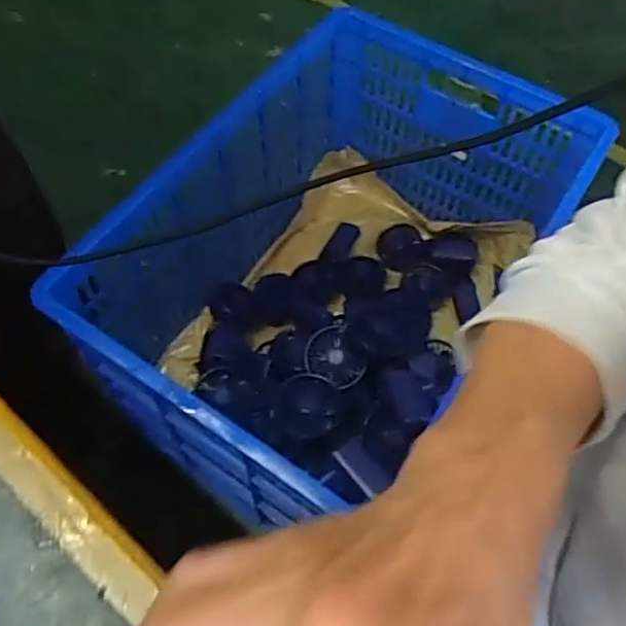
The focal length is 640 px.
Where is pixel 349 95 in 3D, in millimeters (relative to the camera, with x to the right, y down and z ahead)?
(60, -360, 1024)

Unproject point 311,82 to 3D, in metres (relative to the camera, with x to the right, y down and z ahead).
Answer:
(-0.002, -0.358, 0.966)

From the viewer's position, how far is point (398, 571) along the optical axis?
204 millimetres

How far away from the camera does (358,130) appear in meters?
1.094

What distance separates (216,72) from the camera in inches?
55.79

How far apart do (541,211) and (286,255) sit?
0.434m

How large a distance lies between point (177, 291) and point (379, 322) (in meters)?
0.324

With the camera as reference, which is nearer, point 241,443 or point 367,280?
point 241,443

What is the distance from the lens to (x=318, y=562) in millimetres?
210

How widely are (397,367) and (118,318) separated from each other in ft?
1.287

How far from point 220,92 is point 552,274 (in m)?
1.273

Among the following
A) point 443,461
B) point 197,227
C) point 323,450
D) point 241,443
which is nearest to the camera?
point 443,461

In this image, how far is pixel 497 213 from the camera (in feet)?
3.536

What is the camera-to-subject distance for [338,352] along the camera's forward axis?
88.1 cm

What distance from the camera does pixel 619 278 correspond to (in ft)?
1.026

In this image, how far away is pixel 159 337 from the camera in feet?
3.207

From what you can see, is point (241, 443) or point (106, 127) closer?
point (241, 443)

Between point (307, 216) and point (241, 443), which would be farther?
point (307, 216)

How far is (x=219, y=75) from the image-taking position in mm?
1424

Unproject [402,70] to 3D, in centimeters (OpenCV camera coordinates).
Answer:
(14.1, -38.4, 97.8)

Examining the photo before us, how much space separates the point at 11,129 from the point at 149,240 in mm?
754

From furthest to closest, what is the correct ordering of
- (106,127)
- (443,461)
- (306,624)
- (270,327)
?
1. (106,127)
2. (270,327)
3. (443,461)
4. (306,624)

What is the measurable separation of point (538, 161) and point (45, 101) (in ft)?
3.397
